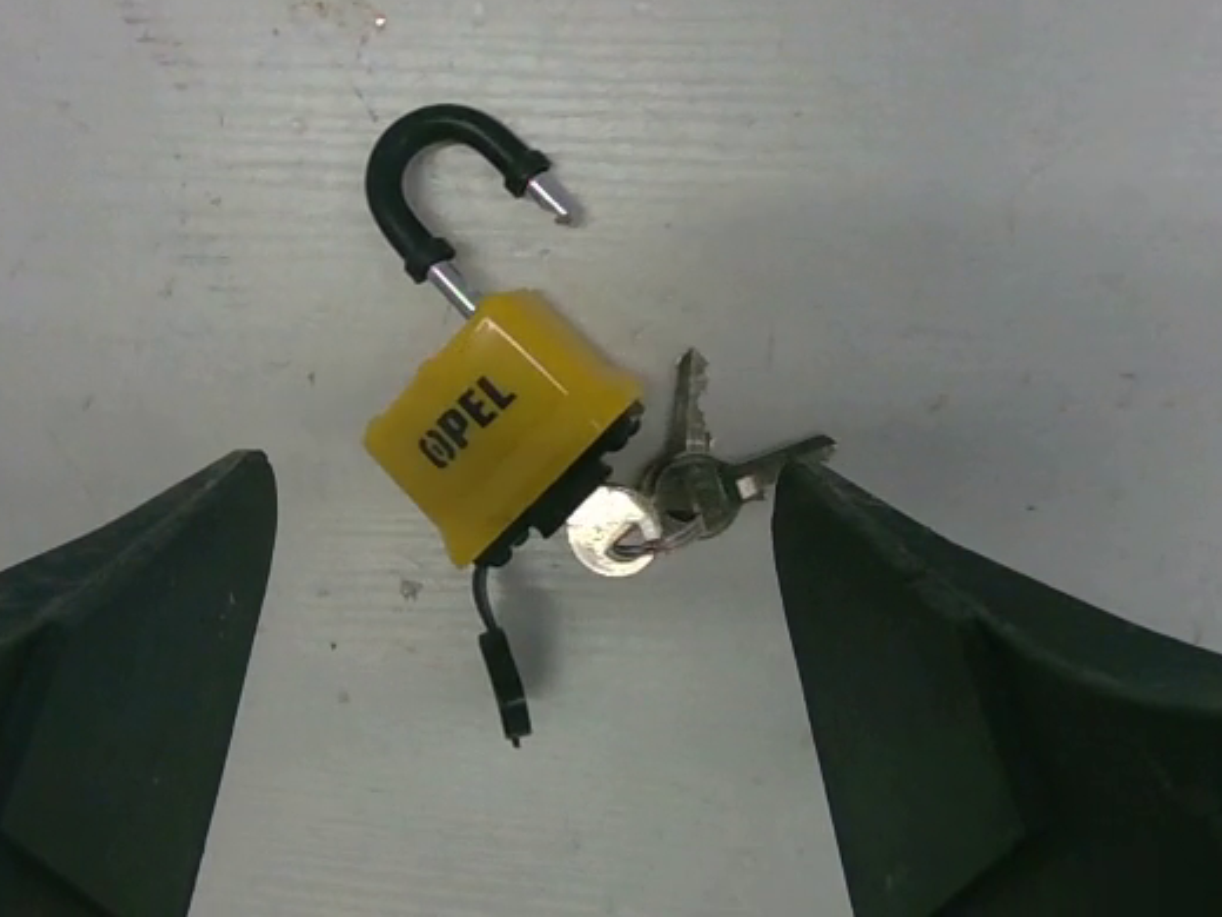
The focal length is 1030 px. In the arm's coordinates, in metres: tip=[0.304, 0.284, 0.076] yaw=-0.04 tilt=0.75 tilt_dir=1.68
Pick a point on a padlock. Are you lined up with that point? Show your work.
Padlock: at (504, 424)
Where the gripper would land if it went straight down: (557, 420)
Error right in the picture: about -0.010 m
Error up in the picture: about 0.000 m
Picture right, in the arm's axes = (cos(yaw), sin(yaw)) = (cos(-0.04), sin(-0.04)) = (0.999, -0.040)
Picture up, in the arm's axes = (-sin(yaw), cos(yaw)) = (0.040, 0.999)
Move = error right * picture right + error up * picture up = -0.010 * (0.999, -0.040) + 0.000 * (0.040, 0.999) = (-0.010, 0.000) m
Goal = tip + move = (0.304, 0.284) + (-0.010, 0.000) = (0.294, 0.284) m
Length of the move = sqrt((-0.010)^2 + 0.000^2) = 0.010 m
Lined up (within 0.02 m)? 0.010 < 0.02, so yes
